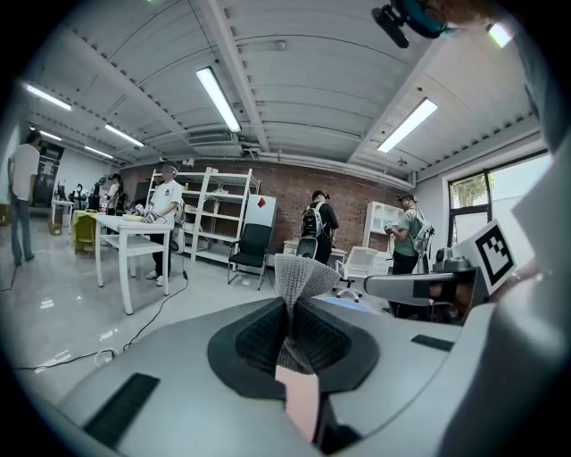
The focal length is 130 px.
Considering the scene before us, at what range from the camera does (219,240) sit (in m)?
2.979

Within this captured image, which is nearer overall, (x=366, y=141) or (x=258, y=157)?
(x=366, y=141)

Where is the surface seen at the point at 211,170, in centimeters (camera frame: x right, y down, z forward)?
(-159.1, -126.8, 247.5)

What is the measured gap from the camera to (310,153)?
116.06 inches

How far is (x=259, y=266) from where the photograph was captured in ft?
5.802

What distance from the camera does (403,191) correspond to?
282.0 cm

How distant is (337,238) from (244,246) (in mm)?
1975

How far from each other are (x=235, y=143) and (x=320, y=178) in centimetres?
206.0

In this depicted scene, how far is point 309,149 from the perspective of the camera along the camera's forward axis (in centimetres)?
278.8

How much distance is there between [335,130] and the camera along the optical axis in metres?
2.044

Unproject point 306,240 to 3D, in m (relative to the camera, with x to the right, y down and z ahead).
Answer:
(0.273, 0.149, 1.950)

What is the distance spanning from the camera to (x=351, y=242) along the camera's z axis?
2.876 m

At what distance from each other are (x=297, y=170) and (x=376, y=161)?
1.857 metres

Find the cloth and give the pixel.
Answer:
(303, 273)

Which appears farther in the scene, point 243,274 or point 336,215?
point 336,215

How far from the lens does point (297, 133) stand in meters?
2.322

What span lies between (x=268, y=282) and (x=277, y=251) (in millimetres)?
877
